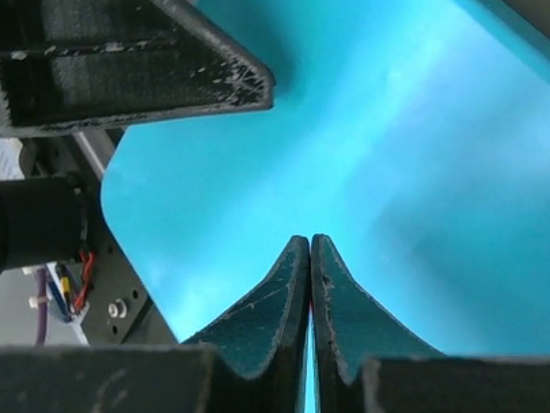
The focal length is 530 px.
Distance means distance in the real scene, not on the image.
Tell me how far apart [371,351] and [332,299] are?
0.91 inches

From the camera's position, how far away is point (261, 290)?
4.10 inches

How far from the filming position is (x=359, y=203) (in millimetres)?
169

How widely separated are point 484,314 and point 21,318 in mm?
481

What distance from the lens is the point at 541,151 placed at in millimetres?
130

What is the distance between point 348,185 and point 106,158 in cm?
27.7

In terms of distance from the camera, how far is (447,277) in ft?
0.50

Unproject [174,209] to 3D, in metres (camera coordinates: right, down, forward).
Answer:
(-0.042, 0.001, 0.233)

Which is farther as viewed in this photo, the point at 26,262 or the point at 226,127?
the point at 26,262

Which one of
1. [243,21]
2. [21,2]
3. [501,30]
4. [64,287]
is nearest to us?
[501,30]

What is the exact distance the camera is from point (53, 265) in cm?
46.8

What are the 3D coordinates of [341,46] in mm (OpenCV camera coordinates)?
(22, -52, 169)

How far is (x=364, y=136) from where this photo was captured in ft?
0.54

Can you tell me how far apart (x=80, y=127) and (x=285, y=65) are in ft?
0.23

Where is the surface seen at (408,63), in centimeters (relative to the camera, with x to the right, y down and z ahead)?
(4.0, -4.3, 15.4)

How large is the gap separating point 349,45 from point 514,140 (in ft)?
0.20

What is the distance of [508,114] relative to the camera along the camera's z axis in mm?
135

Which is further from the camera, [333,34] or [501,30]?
[333,34]

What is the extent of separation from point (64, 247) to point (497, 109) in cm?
33.2

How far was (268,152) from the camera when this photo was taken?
0.19 metres

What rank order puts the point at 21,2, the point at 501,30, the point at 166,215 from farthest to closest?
the point at 166,215
the point at 21,2
the point at 501,30

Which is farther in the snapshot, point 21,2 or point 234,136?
point 234,136

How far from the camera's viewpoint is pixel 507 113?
0.14 metres
